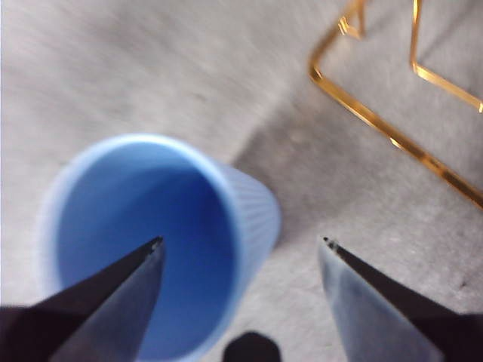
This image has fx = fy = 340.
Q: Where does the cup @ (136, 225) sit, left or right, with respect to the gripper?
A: Left
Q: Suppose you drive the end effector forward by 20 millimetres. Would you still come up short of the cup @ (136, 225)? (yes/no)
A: Yes
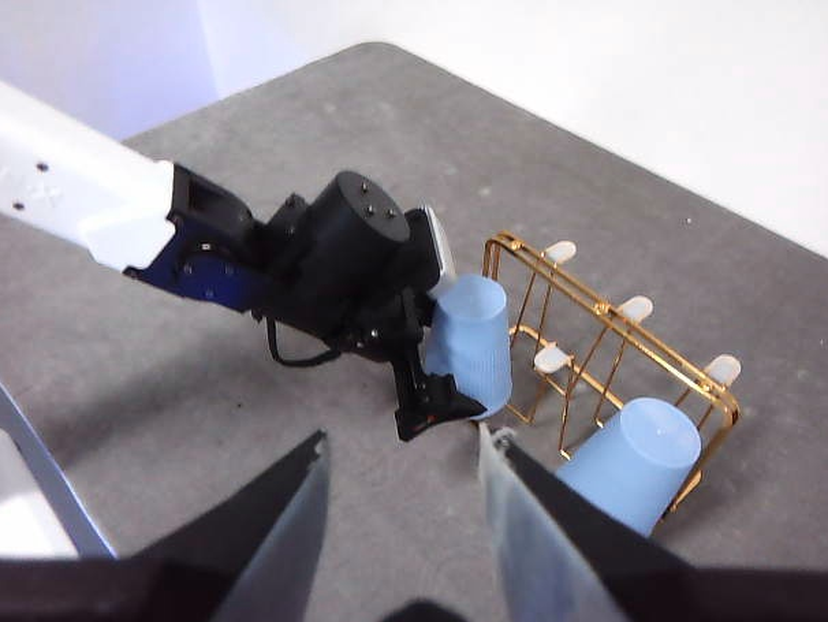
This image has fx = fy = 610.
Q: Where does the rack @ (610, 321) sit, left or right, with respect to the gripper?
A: Right
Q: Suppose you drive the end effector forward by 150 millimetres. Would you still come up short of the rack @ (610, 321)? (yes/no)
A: Yes
